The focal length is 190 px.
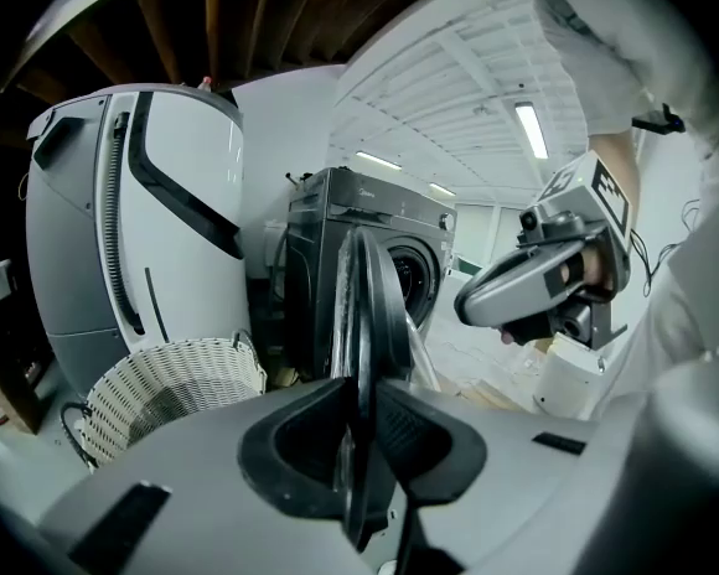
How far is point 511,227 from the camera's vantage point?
173.54 inches

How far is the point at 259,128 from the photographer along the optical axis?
46.70 inches

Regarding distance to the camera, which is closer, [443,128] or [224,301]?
[224,301]

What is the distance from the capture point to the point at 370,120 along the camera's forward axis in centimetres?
247.2

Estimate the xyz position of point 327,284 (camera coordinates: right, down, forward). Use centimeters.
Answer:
(-8.7, -0.9, 50.7)

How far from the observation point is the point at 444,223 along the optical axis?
0.664m

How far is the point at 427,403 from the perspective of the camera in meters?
0.070

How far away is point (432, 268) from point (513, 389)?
1621 millimetres

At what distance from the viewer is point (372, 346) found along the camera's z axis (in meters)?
0.105

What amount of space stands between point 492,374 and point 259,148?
2.978 m

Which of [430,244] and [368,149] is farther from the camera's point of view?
[368,149]

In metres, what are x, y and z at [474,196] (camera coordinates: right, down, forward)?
(3.504, -2.780, 4.879)

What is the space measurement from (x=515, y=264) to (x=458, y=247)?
21.858 ft

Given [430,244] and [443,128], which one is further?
[443,128]

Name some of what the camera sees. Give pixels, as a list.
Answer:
- tall white appliance (129, 210)
- wicker basket (166, 388)

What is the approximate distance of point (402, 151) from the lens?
136.02 inches

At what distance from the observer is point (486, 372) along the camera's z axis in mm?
1526

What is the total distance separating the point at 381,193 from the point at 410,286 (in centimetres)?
44.2
